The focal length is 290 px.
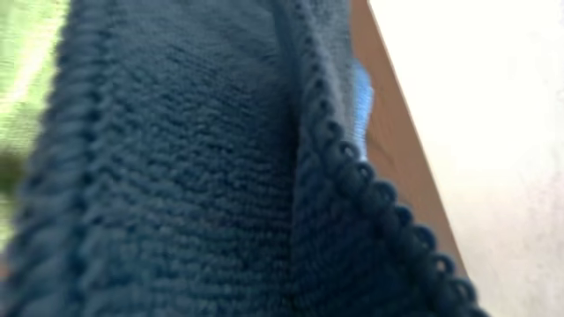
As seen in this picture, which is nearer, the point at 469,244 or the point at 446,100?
the point at 446,100

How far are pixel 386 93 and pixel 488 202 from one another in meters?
0.315

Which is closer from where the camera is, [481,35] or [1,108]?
[1,108]

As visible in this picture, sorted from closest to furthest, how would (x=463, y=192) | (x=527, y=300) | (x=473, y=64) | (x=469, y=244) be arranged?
(x=473, y=64) → (x=463, y=192) → (x=469, y=244) → (x=527, y=300)

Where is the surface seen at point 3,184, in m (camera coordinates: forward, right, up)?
(0.142, -0.141, -0.013)

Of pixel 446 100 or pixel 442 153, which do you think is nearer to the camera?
pixel 446 100

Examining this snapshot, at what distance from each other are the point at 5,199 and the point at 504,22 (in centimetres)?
40.1

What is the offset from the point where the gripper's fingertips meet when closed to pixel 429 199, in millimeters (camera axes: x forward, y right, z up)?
(382, 245, -34)

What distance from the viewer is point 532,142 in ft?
1.155

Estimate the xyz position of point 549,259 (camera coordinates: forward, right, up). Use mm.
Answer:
(523, 489, -185)

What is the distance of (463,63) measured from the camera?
0.320 meters

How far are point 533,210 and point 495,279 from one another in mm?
387

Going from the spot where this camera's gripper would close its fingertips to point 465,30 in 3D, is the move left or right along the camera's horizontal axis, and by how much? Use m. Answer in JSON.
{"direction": "right", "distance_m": 0.188}

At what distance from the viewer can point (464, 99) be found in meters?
0.355

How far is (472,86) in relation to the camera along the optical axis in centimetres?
33.6

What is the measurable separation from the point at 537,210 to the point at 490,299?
1.923 ft

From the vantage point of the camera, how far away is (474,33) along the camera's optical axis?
0.288 m

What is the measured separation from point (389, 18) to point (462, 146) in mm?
225

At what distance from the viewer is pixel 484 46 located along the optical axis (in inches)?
11.54

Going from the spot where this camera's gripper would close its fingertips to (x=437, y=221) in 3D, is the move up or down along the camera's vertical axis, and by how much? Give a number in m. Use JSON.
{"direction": "down", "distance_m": 0.080}

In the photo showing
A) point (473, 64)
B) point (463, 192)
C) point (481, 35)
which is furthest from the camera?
point (463, 192)

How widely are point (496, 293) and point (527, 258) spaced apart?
12.24 inches

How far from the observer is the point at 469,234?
2.002ft

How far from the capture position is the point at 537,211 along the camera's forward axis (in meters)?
0.444

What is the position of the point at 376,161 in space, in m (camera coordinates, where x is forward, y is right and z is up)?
(0.351, 0.114, -0.003)

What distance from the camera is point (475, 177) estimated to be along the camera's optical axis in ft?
1.491

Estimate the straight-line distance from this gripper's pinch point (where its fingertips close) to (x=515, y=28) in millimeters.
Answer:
320
